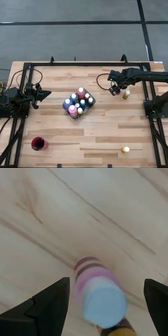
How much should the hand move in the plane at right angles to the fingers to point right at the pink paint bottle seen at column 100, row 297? Left 0.005m, down 0.015m.
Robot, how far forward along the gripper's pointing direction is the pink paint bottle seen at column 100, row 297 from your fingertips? About 0.007m.
